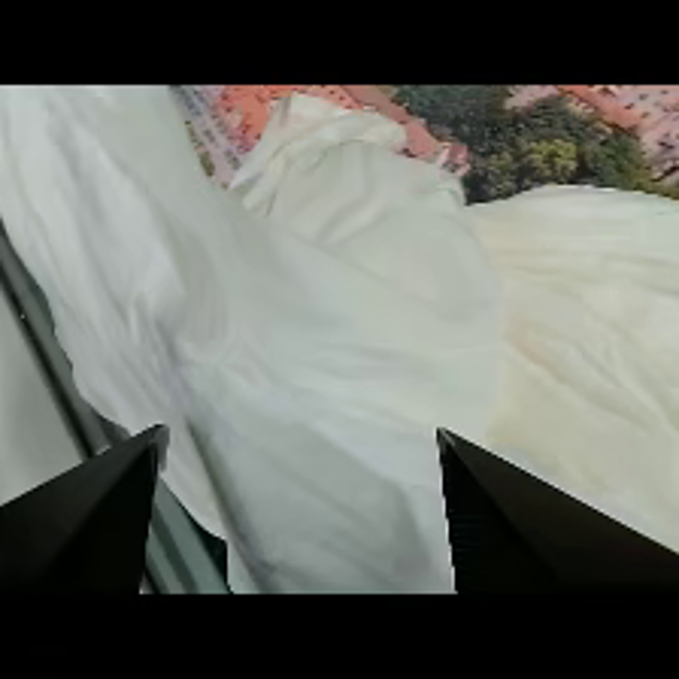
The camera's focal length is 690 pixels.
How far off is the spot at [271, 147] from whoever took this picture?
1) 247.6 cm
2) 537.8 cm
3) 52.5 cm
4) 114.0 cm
3) 52.5 cm

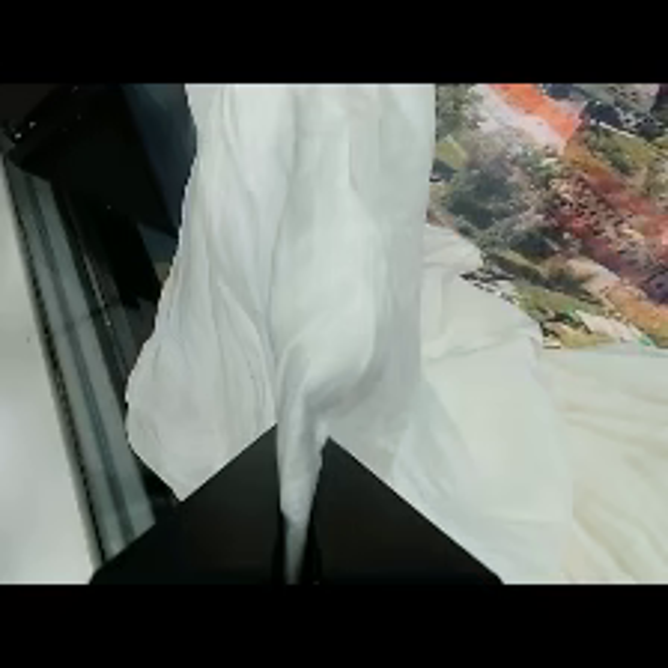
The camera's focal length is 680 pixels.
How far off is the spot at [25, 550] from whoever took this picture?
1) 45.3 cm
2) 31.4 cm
1) 45.3 cm

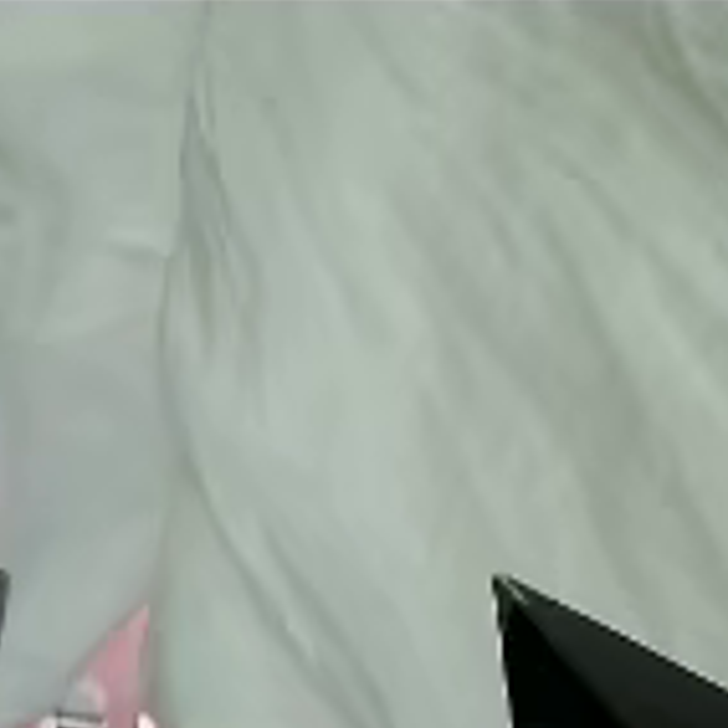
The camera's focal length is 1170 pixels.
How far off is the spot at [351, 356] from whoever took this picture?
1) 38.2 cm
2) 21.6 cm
1) 38.2 cm

